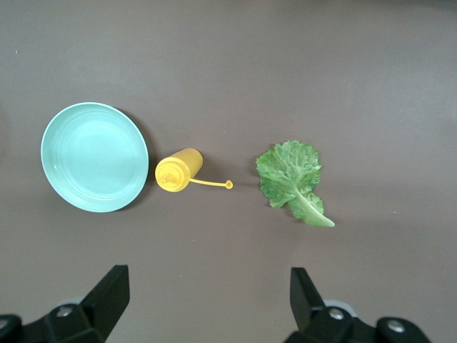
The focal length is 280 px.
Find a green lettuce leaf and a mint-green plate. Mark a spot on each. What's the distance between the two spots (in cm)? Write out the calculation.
Green lettuce leaf: pixel (289, 167), depth ≈ 48.5 cm
Mint-green plate: pixel (94, 150), depth ≈ 51.1 cm
Difference across the image ≈ 35.7 cm
Depth difference = 51.1 − 48.5 = 2.6 cm
Straight-line distance = √(difference across the image² + depth difference²) = √(35.7² + 2.6²) = 35.8 cm
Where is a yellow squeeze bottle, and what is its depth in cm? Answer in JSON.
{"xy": [176, 169], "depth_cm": 36.1}
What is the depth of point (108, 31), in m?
0.47
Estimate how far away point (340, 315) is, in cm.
10.1
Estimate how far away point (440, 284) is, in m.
0.53
